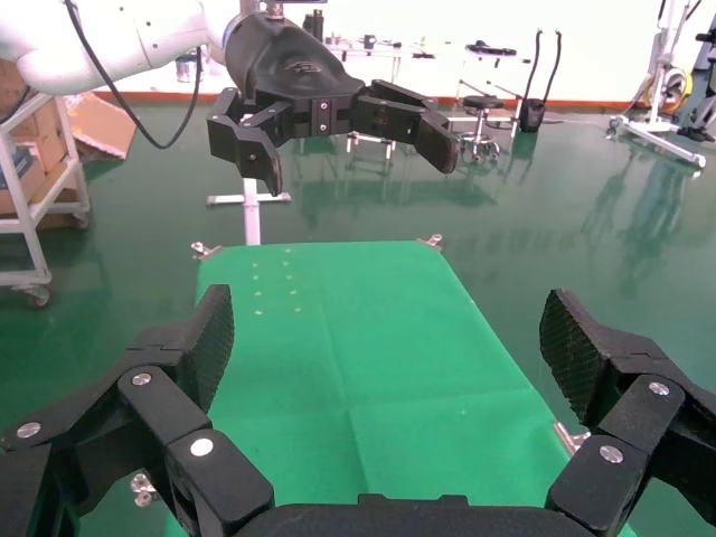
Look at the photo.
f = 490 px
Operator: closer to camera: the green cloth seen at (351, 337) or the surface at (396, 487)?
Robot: The surface at (396, 487).
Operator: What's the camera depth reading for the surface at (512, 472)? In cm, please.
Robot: Roughly 70.2 cm.
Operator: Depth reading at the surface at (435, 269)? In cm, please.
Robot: Roughly 118.5 cm.
